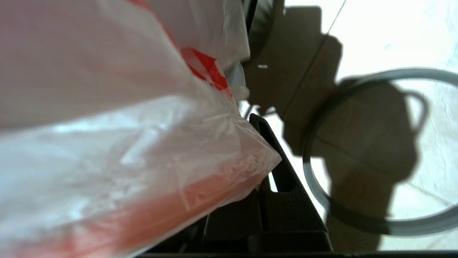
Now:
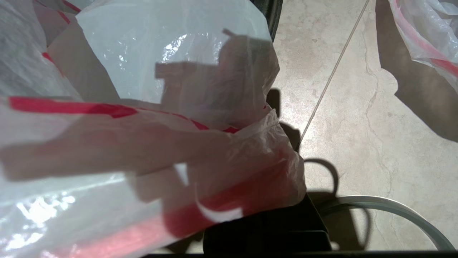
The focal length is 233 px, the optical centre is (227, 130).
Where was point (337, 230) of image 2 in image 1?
[376, 110]
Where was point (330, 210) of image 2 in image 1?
[370, 89]
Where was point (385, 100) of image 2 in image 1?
out of view
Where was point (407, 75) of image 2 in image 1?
out of view
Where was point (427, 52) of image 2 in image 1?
out of view
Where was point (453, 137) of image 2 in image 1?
out of view
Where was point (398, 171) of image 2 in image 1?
out of view
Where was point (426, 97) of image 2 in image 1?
out of view
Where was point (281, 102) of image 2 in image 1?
out of view
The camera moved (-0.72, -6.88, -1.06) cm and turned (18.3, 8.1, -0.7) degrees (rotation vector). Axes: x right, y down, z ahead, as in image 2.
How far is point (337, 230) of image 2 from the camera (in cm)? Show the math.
Same point in image 1: (376, 110)
Lens distortion: small
Corrected for the turn = (376, 110) rotated by (-18.3, -8.1, 0.7) degrees = (336, 186)
Disparity in y = 186 - 230 = -44 px
Pixels from centre = 186 - 130 = 56 px
Depth = (focal length · move down - pixels from centre · move ahead) / disparity = (233 · (-6.88) - 56 · (-1.06)) / (-44) = (-1603.04 - (-59.36)) / (-44) = -1543.68 / (-44) = 35.1 cm
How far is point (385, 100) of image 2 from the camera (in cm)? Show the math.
Same point in image 1: out of view, so can't triangulate
Depth ≈ 32.6 cm
